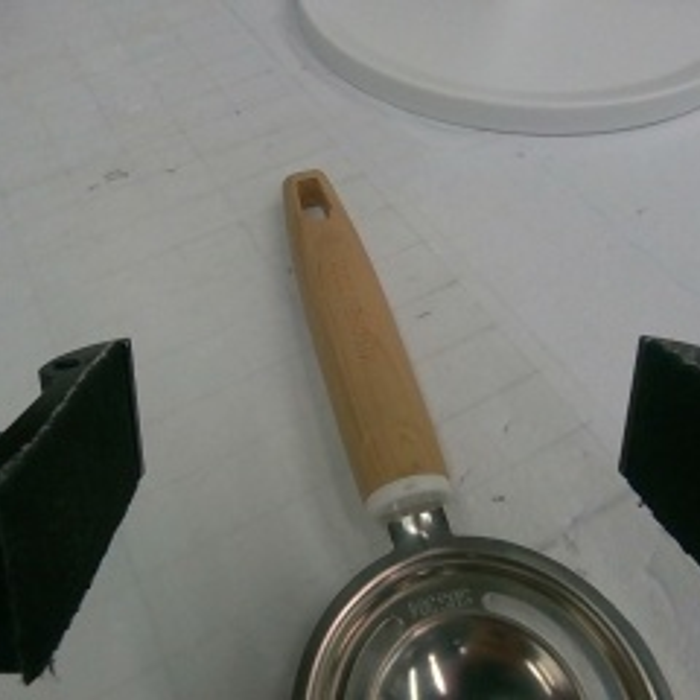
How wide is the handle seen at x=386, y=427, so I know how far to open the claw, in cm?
2.2 cm
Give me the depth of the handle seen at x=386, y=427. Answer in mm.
150 mm
